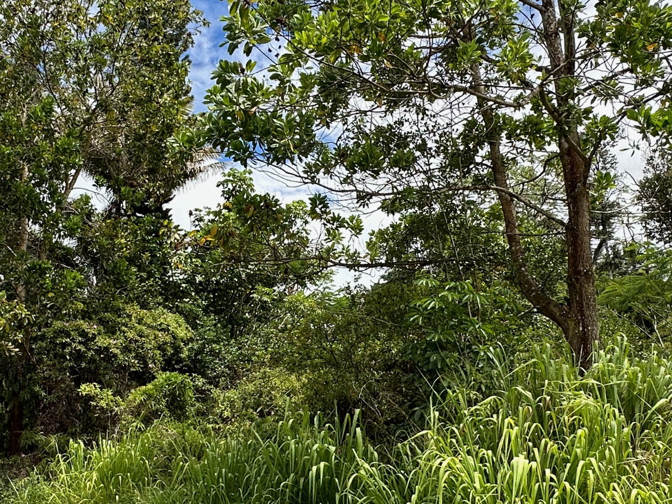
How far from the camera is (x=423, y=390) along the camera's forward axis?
772cm

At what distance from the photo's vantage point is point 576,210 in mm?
8151

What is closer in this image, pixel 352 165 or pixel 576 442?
pixel 576 442

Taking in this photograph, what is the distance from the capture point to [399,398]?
806 centimetres

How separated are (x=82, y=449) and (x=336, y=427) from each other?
4.57 meters

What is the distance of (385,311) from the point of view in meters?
8.80

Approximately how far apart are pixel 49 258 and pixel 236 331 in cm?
420

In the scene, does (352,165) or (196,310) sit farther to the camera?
(196,310)

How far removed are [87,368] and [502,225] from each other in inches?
286

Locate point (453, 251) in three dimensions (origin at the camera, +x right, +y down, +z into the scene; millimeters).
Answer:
(1384, 2, 9040)

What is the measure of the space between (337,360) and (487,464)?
3323 mm

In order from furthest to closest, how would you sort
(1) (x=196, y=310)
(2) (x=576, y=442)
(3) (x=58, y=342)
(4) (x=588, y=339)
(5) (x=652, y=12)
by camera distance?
(1) (x=196, y=310) > (3) (x=58, y=342) > (4) (x=588, y=339) > (5) (x=652, y=12) > (2) (x=576, y=442)

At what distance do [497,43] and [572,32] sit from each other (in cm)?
76

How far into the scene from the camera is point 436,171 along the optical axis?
8.82m

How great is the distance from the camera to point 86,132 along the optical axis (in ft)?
45.7

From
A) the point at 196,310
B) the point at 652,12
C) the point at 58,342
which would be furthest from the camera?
the point at 196,310

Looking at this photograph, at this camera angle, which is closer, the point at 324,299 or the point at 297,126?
the point at 297,126

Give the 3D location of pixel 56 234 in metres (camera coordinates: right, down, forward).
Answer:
(-5.05, -0.32, 12.99)

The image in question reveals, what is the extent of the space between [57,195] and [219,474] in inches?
282

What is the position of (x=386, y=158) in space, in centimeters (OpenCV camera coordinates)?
(56, -106, 857)

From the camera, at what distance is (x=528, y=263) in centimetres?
978

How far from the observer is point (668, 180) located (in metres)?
11.6

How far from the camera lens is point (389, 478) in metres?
6.35
